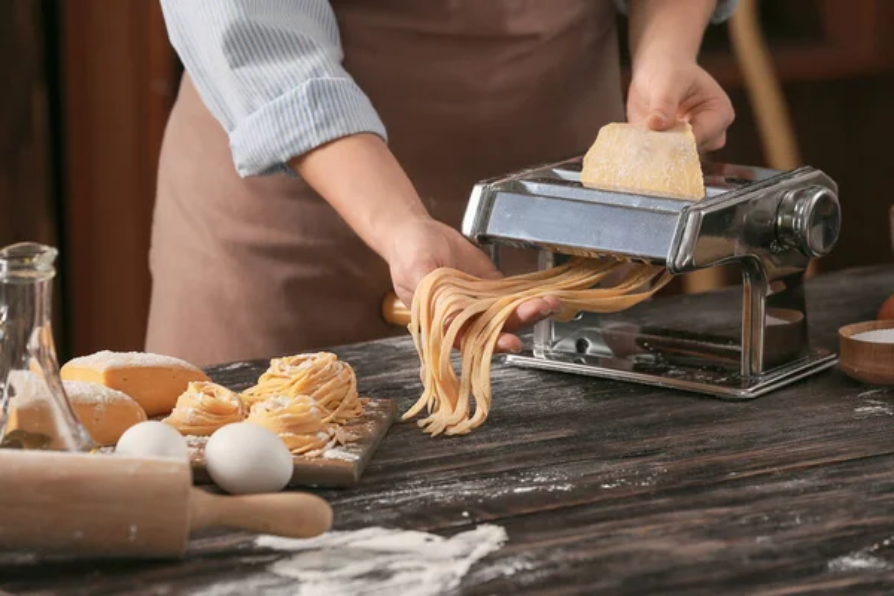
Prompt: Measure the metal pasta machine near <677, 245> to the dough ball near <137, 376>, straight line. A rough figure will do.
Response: My estimate is 0.4 metres.

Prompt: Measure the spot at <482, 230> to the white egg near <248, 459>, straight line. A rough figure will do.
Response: My estimate is 0.3 metres.

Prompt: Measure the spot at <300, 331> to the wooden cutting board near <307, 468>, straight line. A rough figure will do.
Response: My estimate is 0.6 metres.

